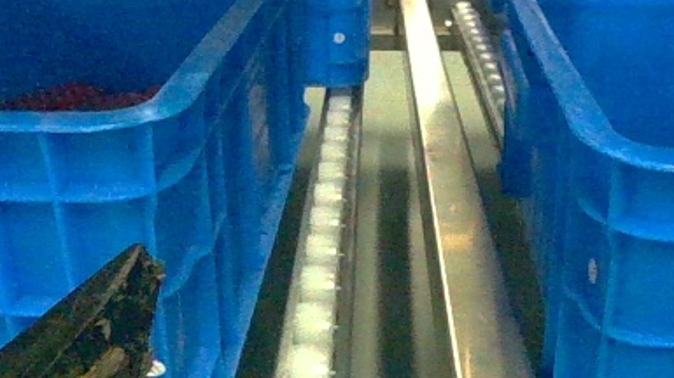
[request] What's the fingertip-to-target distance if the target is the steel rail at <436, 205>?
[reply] It's 40.7 cm.
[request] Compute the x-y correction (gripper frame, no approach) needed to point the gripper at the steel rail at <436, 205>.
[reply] Move the gripper 1.8 cm to the right and 24.1 cm down.
